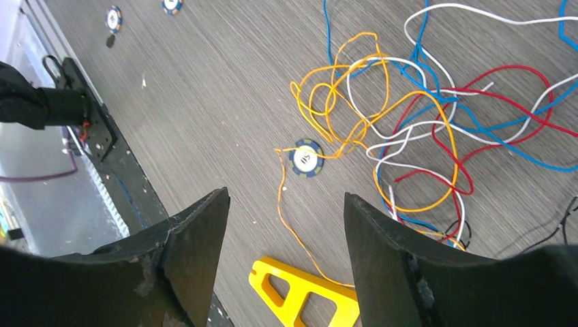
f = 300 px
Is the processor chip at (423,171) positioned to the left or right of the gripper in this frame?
no processor chip in view
